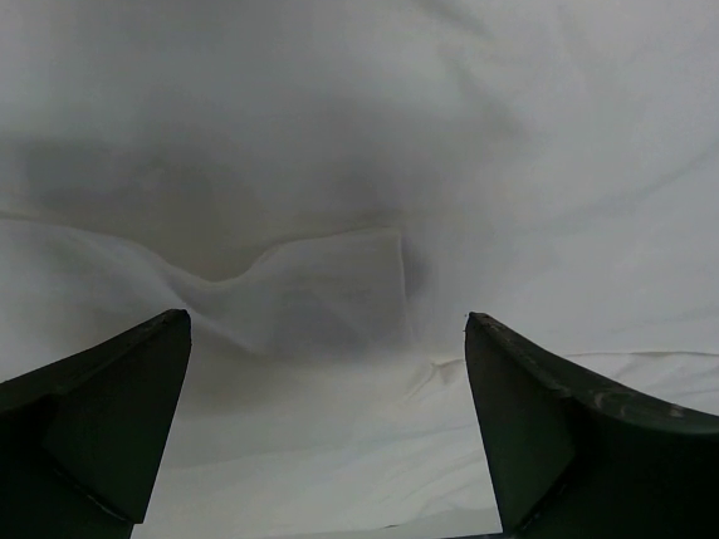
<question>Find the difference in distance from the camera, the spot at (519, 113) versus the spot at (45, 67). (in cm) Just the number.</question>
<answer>3.0</answer>
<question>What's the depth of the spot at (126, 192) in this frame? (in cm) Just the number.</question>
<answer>13.4</answer>
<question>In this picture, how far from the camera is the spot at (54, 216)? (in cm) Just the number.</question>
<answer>13.4</answer>
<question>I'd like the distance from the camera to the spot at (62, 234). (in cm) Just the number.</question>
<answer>13.8</answer>
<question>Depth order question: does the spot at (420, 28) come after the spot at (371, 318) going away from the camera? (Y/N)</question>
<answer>N</answer>
